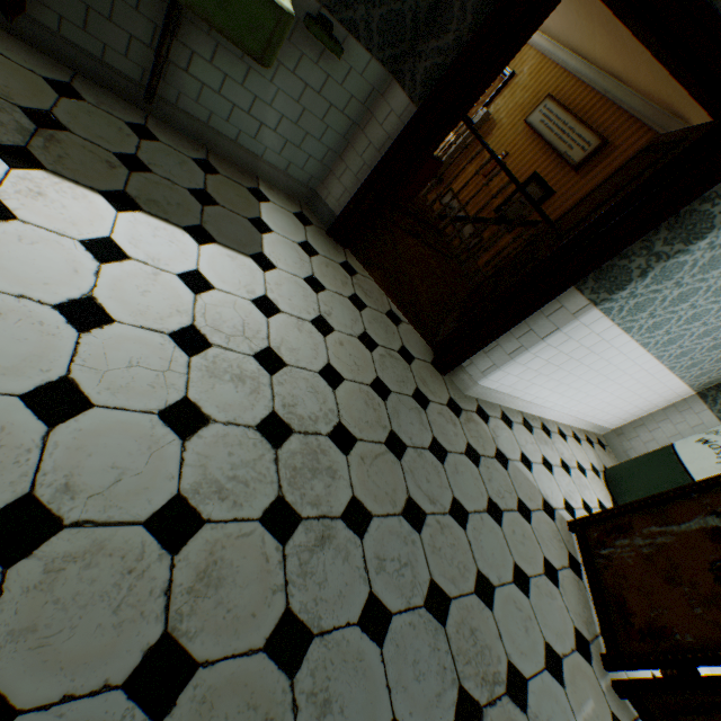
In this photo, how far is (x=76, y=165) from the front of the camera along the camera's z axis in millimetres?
1876

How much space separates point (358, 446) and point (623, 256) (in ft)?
6.92

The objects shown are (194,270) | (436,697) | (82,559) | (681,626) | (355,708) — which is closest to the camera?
(82,559)

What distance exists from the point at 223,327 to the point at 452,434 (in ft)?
5.84

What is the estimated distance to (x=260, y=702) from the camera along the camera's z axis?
1.13 m

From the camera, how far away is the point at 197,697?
3.44ft

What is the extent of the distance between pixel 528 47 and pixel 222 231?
945 centimetres

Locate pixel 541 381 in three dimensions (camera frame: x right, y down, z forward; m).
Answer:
(1.67, 0.19, 3.33)

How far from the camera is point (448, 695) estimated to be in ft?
5.03

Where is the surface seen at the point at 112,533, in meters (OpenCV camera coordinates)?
(-0.78, 0.54, 1.13)

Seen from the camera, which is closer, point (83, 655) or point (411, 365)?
point (83, 655)

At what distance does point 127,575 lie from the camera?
1103 mm

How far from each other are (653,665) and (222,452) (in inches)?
109

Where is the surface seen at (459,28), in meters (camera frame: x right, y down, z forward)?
(0.65, -2.18, 2.37)

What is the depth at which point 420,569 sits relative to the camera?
1.81 meters

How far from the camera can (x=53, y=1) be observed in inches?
80.5

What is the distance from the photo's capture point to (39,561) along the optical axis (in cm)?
100

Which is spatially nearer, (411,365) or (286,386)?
(286,386)

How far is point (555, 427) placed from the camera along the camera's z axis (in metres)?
4.19

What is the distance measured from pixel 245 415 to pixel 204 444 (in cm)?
24

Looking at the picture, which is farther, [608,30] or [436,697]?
[608,30]

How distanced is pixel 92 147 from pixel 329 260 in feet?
5.35

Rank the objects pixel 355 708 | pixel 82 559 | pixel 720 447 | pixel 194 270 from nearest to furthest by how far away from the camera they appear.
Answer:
1. pixel 82 559
2. pixel 355 708
3. pixel 194 270
4. pixel 720 447
